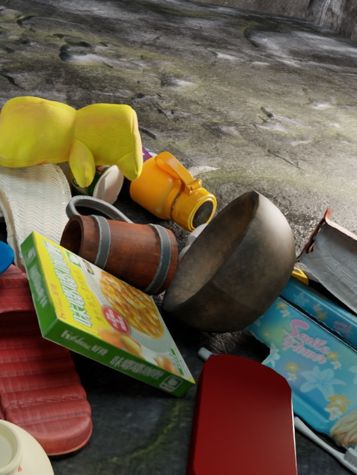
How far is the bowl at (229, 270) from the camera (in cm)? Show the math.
Opposite edges: (282, 213), (186, 324)
Actual size ≈ 15.9 cm
Size in the image = √((282 - 186)² + (324 - 213)²) = 147 px
Focal length ≈ 610 px
Distance from the camera = focal length · actual size / size in the image = 610 · 15.9 / 147 = 66.0 cm
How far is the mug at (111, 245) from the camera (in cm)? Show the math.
Opposite edges: (66, 210), (175, 271)
Actual size ≈ 14.1 cm
Size in the image = √((175 - 66)² + (271 - 210)²) = 125 px
Distance from the camera = focal length · actual size / size in the image = 610 · 14.1 / 125 = 68.8 cm
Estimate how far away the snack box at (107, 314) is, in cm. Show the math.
Opposite edges: (29, 287), (193, 380)
Actual size ≈ 17.9 cm
Size in the image = √((193 - 29)² + (380 - 287)²) = 189 px
Distance from the camera = focal length · actual size / size in the image = 610 · 17.9 / 189 = 57.8 cm
